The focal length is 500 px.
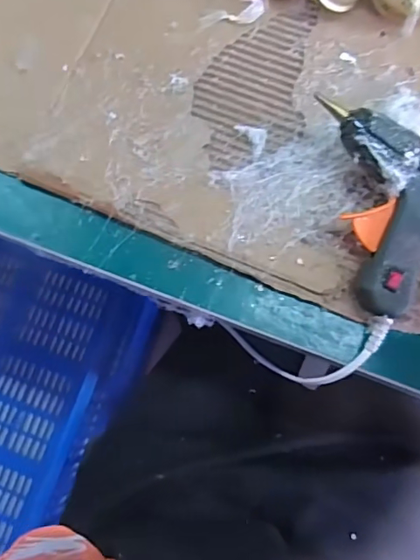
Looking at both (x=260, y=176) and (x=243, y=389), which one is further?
(x=243, y=389)

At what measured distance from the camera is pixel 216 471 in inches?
18.33

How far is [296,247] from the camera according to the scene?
368 mm

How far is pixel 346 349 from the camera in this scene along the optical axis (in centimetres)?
36.1

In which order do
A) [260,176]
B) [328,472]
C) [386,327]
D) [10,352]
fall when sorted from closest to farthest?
1. [386,327]
2. [260,176]
3. [328,472]
4. [10,352]

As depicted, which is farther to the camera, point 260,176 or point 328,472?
point 328,472

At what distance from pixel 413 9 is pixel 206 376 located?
373mm

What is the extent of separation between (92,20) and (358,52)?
22.3 cm

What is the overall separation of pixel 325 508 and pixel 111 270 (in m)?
0.298

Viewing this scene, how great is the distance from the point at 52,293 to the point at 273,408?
72.1cm

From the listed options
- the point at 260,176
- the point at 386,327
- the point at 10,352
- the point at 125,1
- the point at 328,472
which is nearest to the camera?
the point at 386,327

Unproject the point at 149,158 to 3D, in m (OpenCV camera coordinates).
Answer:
(-0.047, -0.095, 0.388)

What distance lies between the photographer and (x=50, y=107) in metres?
0.401

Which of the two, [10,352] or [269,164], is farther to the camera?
[10,352]

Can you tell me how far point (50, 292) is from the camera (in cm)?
110.7

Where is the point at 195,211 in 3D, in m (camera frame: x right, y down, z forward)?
(-0.012, -0.052, 0.378)

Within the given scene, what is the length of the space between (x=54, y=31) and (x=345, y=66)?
0.804 feet

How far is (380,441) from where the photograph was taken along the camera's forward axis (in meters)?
0.525

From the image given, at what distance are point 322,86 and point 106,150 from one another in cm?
17.9

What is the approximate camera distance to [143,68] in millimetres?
407

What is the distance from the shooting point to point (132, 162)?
0.387 m

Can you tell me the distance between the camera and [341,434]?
52.7cm

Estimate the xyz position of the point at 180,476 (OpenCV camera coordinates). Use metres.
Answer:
(-0.027, 0.180, 0.455)
